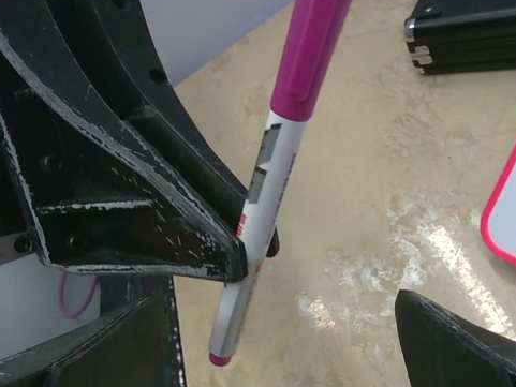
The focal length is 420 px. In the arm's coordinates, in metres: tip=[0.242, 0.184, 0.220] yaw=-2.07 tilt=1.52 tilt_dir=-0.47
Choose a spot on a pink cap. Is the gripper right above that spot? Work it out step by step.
Pink cap: at (321, 5)
Where the gripper would land: (279, 299)
Offset right in the picture ~ 0.051 m
Offset up in the picture ~ 0.017 m
Picture right, in the arm's axes = (cos(yaw), sin(yaw)) = (cos(-2.07), sin(-2.07)) = (-0.479, -0.878)
Picture up, in the arm's axes = (-sin(yaw), cos(yaw)) = (0.878, -0.479)
Move = offset right * picture right + offset up * picture up = 0.051 * (-0.479, -0.878) + 0.017 * (0.878, -0.479) = (-0.010, -0.053) m
Goal = tip + move = (0.242, 0.184) + (-0.010, -0.053) = (0.232, 0.131) m
Distance to move = sqrt((-0.010)**2 + (-0.053)**2) = 0.054 m
Lined up (within 0.02 m)? 0.054 >= 0.02, so no
